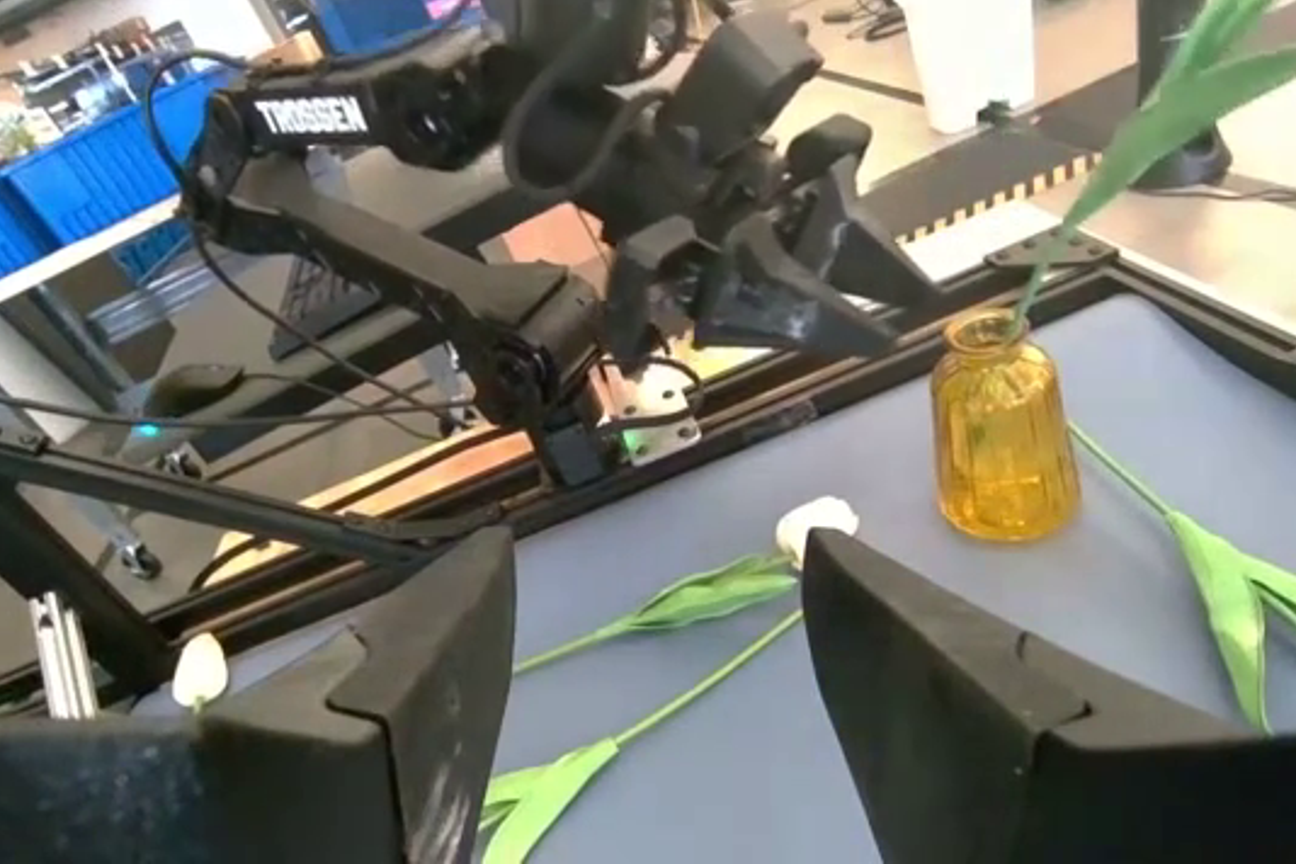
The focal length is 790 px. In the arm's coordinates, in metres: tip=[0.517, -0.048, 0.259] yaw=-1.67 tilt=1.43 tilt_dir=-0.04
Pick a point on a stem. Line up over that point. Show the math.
Stem: at (678, 705)
Spot straight below the gripper: below the image
Error right in the image ≈ -0.061 m
Error up in the image ≈ 0.188 m
Image right, in the arm's axes = (cos(yaw), sin(yaw)) = (cos(-1.67), sin(-1.67)) = (-0.099, -0.995)
Image up, in the arm's axes = (-sin(yaw), cos(yaw)) = (0.995, -0.099)
Move = error right * image right + error up * image up = -0.061 * (-0.099, -0.995) + 0.188 * (0.995, -0.099) = (0.193, 0.042) m
Goal = tip + move = (0.517, -0.048) + (0.193, 0.042) = (0.710, -0.006) m
Length of the move = sqrt(0.193^2 + 0.042^2) = 0.198 m
Already lined up (within 0.02 m)? 0.198 >= 0.02, so no
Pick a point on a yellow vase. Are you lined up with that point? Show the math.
Yellow vase: at (1001, 425)
Spot straight below the gripper: below the image
Error right in the image ≈ 0.124 m
Error up in the image ≈ 0.233 m
Image right, in the arm's axes = (cos(yaw), sin(yaw)) = (cos(-1.67), sin(-1.67)) = (-0.099, -0.995)
Image up, in the arm's axes = (-sin(yaw), cos(yaw)) = (0.995, -0.099)
Move = error right * image right + error up * image up = 0.124 * (-0.099, -0.995) + 0.233 * (0.995, -0.099) = (0.220, -0.146) m
Goal = tip + move = (0.517, -0.048) + (0.220, -0.146) = (0.737, -0.194) m
Length of the move = sqrt(0.220^2 + (-0.146)^2) = 0.264 m
Lined up (within 0.02 m)? 0.264 >= 0.02, so no
